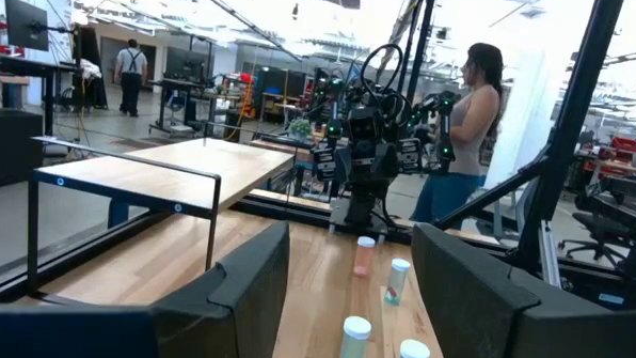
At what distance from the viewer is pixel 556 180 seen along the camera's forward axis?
2.168 feet

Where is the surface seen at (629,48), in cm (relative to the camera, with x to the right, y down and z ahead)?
(341.3, -142.8, 368.1)

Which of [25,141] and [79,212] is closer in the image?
[79,212]

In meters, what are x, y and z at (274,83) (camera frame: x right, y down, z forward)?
(-0.521, -1.150, 4.201)

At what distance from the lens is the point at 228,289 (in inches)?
2.51

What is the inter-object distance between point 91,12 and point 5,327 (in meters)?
5.490

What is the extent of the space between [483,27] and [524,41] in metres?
0.510

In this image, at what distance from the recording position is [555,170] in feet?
2.156

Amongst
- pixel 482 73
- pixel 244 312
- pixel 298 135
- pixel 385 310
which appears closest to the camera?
pixel 244 312

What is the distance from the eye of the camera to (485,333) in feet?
0.221

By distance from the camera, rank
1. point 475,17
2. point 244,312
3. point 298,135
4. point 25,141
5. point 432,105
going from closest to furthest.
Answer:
point 244,312
point 432,105
point 298,135
point 25,141
point 475,17

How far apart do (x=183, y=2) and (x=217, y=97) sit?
1.256 metres

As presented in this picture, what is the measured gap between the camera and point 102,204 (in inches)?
105.65

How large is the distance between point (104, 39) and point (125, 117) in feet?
3.308

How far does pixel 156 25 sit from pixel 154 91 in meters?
0.835

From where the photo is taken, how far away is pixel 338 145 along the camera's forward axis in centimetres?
63.1

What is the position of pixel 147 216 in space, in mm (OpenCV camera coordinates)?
(-300, 66, 615)

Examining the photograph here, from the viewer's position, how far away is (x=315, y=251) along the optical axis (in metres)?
0.627

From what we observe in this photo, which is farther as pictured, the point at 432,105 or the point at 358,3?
the point at 358,3

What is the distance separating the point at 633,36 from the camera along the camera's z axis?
362.8 centimetres

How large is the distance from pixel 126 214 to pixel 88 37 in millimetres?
4562

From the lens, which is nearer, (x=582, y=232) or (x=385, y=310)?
(x=385, y=310)

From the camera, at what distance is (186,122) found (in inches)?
173.82
